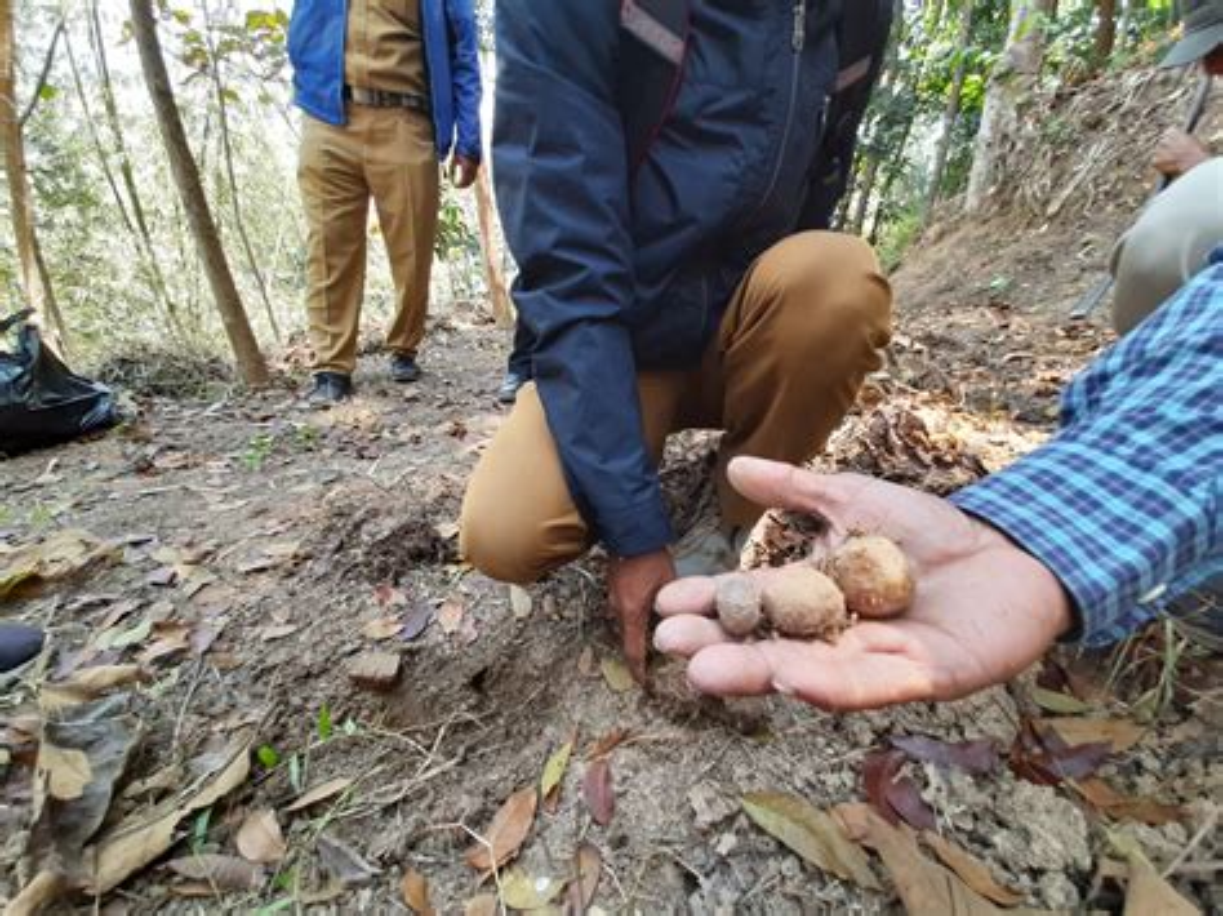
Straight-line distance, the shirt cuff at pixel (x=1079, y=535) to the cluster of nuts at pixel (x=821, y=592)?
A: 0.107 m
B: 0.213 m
A
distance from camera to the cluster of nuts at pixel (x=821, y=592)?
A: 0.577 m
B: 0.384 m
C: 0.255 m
B
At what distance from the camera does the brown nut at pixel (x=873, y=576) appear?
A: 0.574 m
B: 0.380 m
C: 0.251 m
B
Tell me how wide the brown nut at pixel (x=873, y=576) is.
0.031 m
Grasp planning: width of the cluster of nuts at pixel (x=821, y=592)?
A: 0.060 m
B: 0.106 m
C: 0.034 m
C
